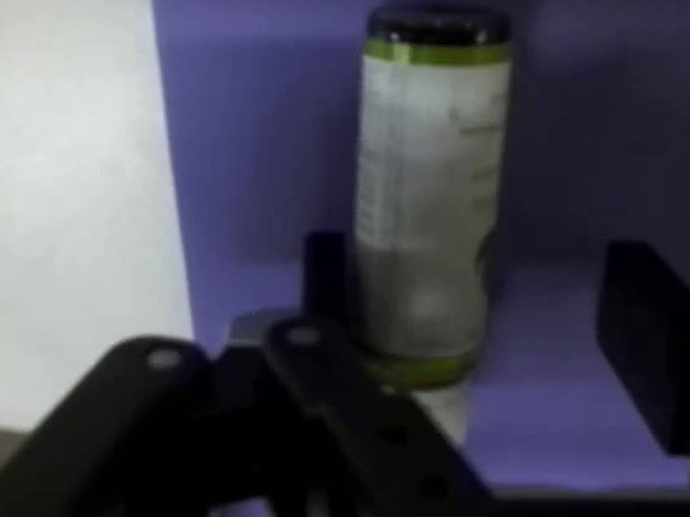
<question>Work out how far the point at x=286, y=310 is from the camera's viewpoint.</question>
<answer>Approx. 17.9cm</answer>
<question>If I'm looking through this camera, how far away is the point at x=196, y=194?</question>
<answer>Approx. 17.2cm</answer>
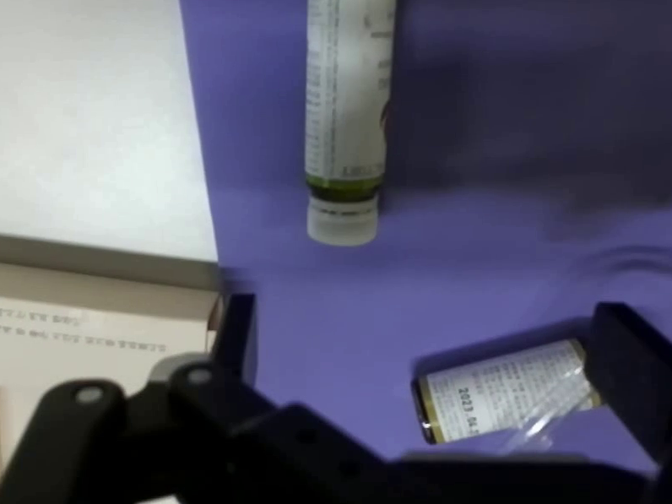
<question>Work out how far the point at x=617, y=219 is from the camera's viewpoint.</question>
<answer>Approx. 21.0cm</answer>
<question>If I'm looking through this camera, how far away is the white-capped bottle @ x=348, y=95?</question>
<answer>Approx. 17.0cm</answer>
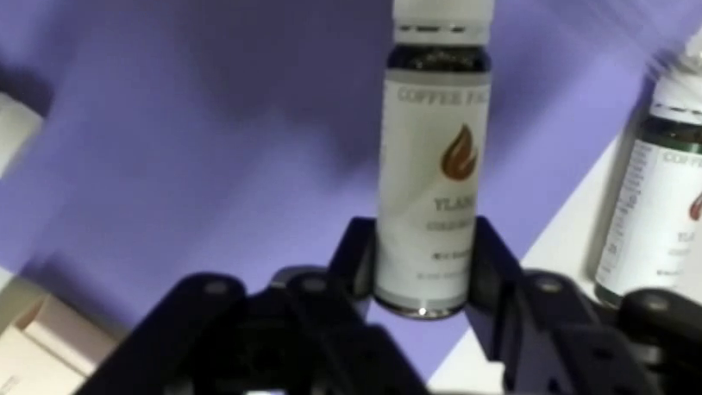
<question>Work out how far the point at x=499, y=176 is from the camera's viewpoint.</question>
<answer>Approx. 21.6cm</answer>
<question>If I'm looking through this camera, how far away is the bottles @ x=433, y=167?</question>
<answer>Approx. 14.4cm</answer>
